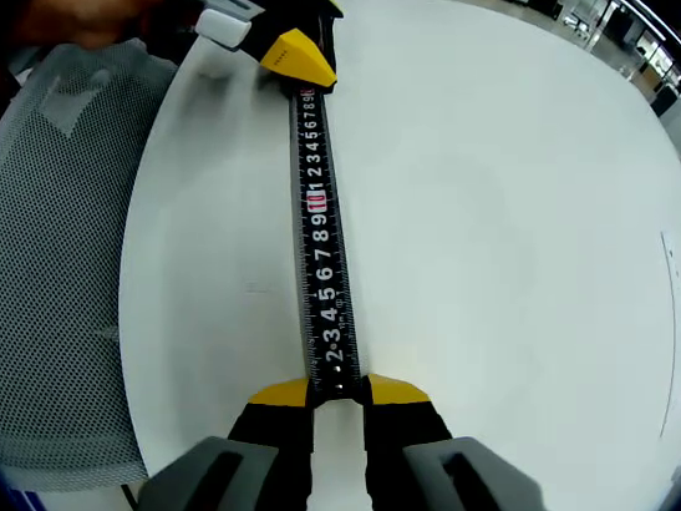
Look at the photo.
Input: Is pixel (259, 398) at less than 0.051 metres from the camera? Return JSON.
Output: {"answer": false}
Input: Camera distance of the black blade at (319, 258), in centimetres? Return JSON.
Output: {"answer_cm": 12.8}
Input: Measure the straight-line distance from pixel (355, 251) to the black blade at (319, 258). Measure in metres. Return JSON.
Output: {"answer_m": 0.026}
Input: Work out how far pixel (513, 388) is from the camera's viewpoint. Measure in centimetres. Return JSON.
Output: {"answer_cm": 11.9}
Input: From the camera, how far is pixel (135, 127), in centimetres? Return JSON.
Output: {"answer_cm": 19.1}
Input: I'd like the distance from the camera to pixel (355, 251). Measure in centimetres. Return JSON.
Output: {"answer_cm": 14.6}
